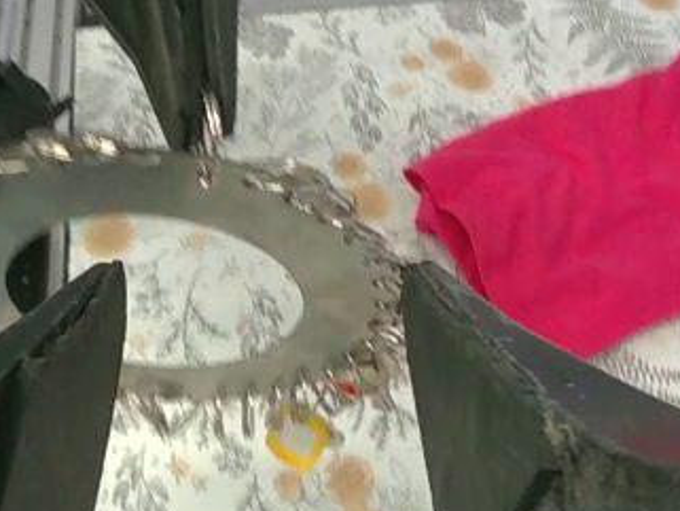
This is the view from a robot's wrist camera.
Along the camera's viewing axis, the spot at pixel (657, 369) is 59.6 centimeters out.
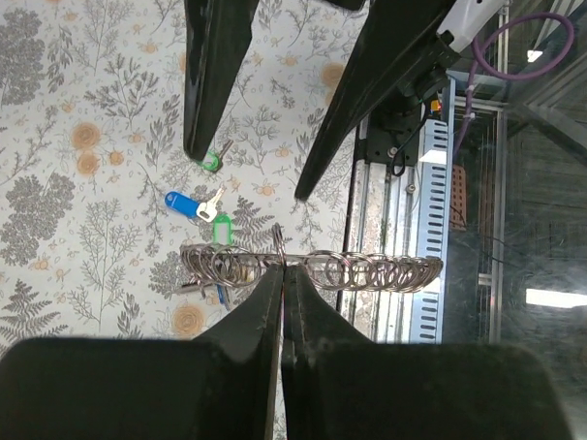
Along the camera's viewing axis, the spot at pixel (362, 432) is 2.9 centimeters out.
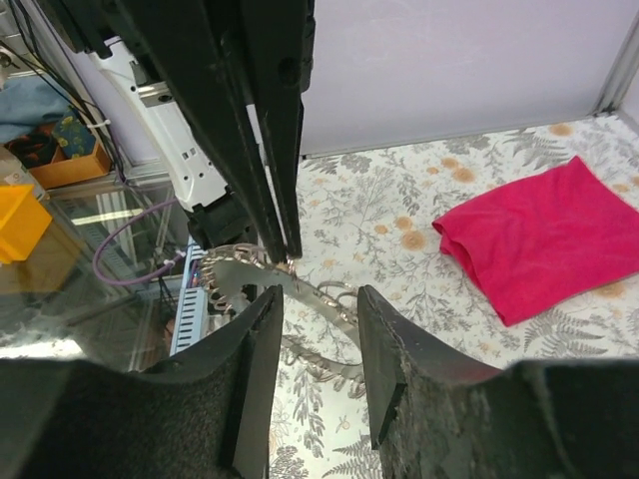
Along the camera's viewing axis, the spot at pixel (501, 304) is 51.2 centimeters out.
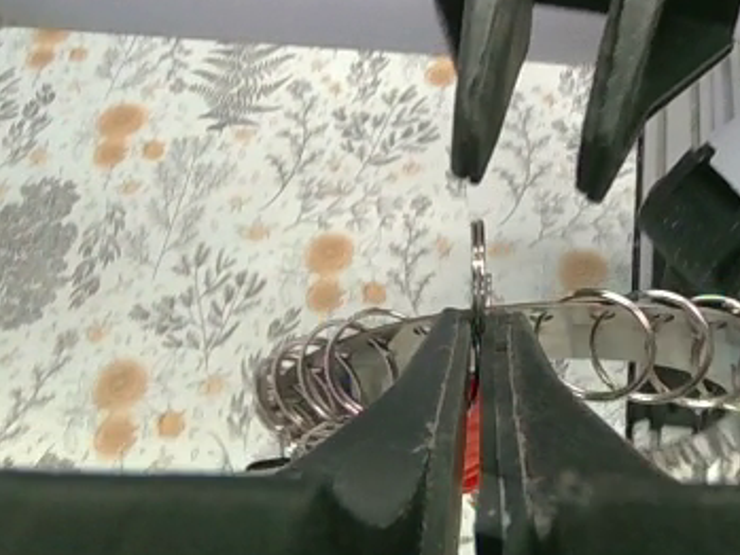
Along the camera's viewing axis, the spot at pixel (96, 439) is 61.6 centimeters out.
